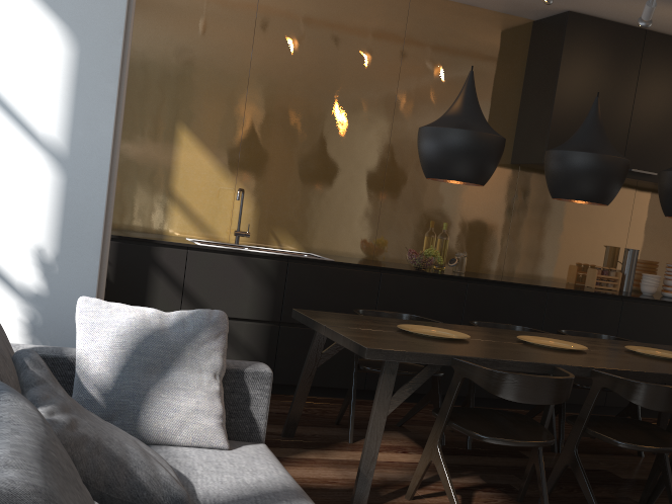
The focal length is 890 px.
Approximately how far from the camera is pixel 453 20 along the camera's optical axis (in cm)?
656

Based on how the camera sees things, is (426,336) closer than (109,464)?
No

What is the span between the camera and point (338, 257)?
6195mm

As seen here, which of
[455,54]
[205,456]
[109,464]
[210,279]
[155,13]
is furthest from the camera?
[455,54]

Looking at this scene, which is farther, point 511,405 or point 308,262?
point 511,405

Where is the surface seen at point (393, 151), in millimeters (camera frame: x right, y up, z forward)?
(410, 718, 6495)

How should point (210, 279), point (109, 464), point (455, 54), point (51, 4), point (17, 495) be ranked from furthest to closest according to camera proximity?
point (455, 54) → point (210, 279) → point (51, 4) → point (109, 464) → point (17, 495)

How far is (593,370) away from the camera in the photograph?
3.91 meters

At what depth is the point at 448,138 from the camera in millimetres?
4062

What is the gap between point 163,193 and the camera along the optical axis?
6.00 meters

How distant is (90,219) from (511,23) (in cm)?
446

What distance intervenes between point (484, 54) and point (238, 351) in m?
2.89

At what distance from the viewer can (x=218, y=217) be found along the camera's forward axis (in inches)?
241

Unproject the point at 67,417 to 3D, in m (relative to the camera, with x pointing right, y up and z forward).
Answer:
(-0.61, -0.38, 2.01)

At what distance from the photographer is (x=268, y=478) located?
8.21 feet

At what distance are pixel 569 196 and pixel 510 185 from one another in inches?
97.3

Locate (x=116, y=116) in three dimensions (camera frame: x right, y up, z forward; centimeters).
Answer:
(-78, 48, 325)

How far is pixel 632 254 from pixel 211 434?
5.15 meters

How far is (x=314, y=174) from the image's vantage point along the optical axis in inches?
249

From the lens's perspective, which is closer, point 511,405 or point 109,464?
point 109,464

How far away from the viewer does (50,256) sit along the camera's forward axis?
10.1ft

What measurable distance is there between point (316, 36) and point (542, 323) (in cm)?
252

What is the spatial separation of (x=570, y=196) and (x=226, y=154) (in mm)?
2592
